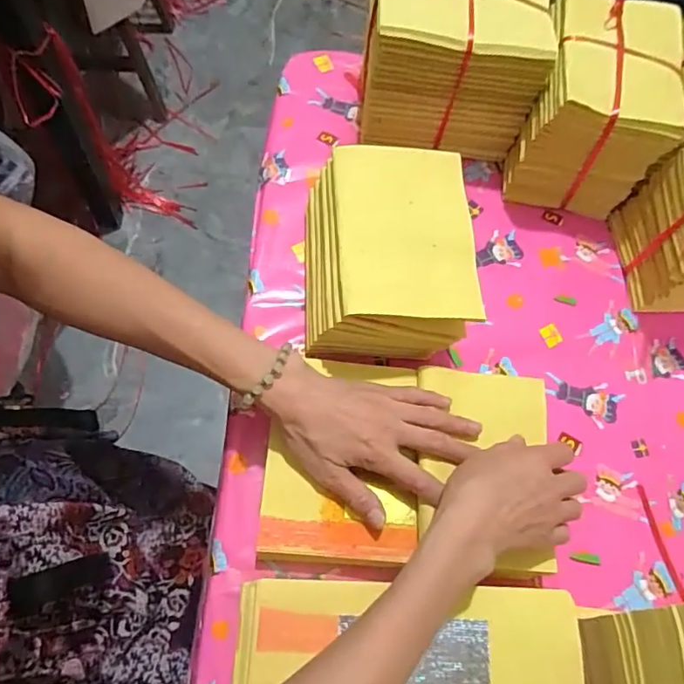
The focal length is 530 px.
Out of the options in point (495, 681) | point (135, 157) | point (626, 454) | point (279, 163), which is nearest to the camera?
point (495, 681)

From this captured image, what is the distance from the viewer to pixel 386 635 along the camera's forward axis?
0.959ft

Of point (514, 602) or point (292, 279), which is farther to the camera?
point (292, 279)

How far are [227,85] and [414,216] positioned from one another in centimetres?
133.0

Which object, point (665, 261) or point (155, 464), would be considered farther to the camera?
point (155, 464)

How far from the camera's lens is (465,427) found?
436mm

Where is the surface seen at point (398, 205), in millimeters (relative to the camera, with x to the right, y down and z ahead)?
(46, -111, 443)

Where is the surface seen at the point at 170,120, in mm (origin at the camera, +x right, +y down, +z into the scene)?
(-473, -604, 1492)

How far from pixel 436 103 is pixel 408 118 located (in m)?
0.031

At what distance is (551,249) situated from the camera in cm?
56.6

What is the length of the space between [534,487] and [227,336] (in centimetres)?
24.8

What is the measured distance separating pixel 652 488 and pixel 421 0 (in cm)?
49.4

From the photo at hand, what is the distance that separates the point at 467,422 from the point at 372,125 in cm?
32.2

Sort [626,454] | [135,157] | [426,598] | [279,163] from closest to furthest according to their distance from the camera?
[426,598]
[626,454]
[279,163]
[135,157]

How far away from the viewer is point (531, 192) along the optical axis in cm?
57.2

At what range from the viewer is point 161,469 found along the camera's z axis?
60.2cm

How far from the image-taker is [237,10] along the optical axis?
5.463 ft

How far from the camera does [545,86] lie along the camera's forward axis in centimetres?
51.5

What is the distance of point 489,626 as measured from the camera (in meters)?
0.375

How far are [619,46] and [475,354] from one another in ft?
1.013

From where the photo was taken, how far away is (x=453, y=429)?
433 mm

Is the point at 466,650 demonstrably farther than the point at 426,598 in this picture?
Yes

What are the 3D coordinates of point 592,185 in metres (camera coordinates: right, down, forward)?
(0.255, -0.157, 0.551)
